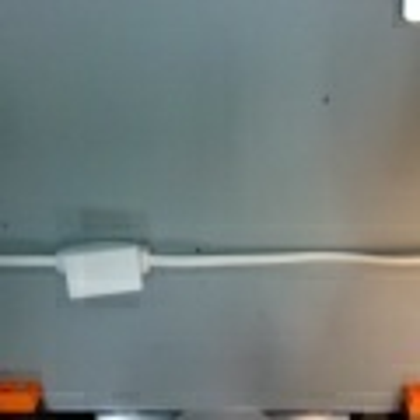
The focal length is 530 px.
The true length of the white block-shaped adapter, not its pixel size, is 6 cm.
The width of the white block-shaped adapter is 3 cm.
